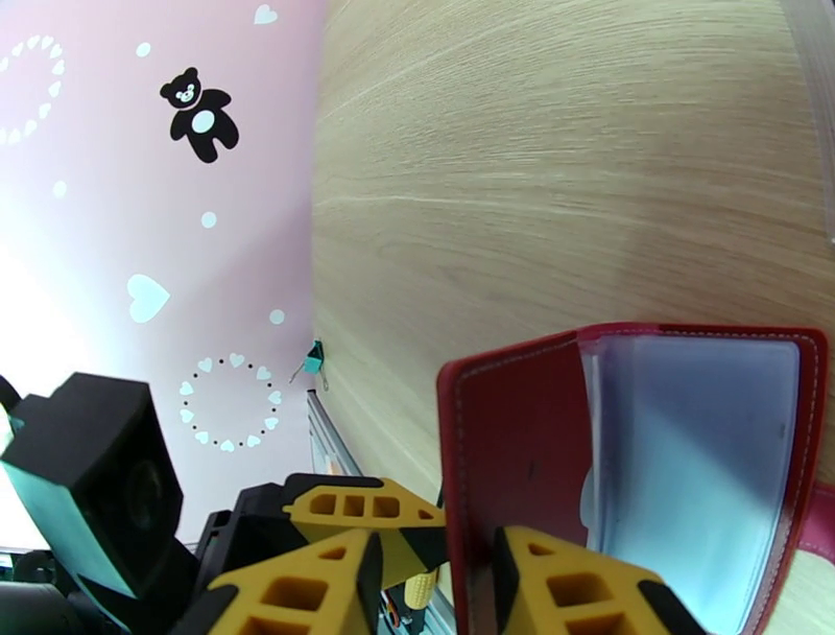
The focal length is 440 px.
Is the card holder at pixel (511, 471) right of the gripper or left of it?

Right, that's it.

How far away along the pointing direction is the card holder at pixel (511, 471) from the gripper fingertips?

Approximately 0.6 inches.

